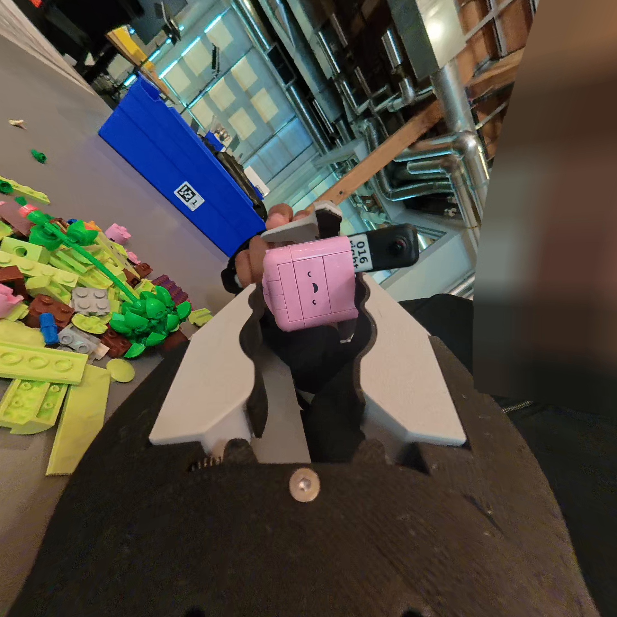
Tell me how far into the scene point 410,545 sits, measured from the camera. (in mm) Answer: approx. 43 millimeters
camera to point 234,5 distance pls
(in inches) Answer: approx. 189.8 inches
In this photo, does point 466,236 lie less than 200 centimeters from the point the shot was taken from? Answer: no
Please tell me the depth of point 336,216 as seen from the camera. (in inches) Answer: approx. 6.1 inches
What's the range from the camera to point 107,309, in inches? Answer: approx. 6.0 inches
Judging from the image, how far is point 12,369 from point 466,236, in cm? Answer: approx. 363.0 centimeters
